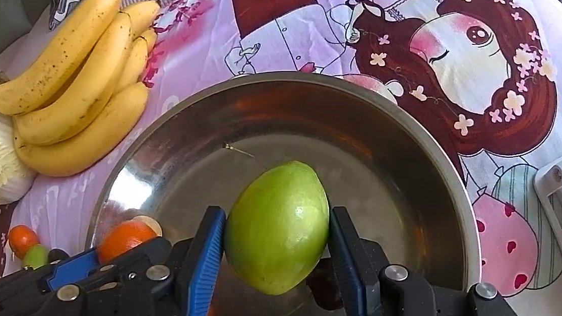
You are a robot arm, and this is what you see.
How wide is the green oval fruit from the gripper's point of view? Answer in meters. Leave out the unit.
0.038
how far is the green oval fruit located at (277, 231) from the bowl located at (318, 85) in real life
Answer in meters. Leave out the unit.
0.104
Give the depth of the bowl relative to the camera. Answer in meters. Leave out the unit.
0.182
How far is the green oval fruit from me, looking through this camera? Answer in meters. Leave out the unit.
0.103
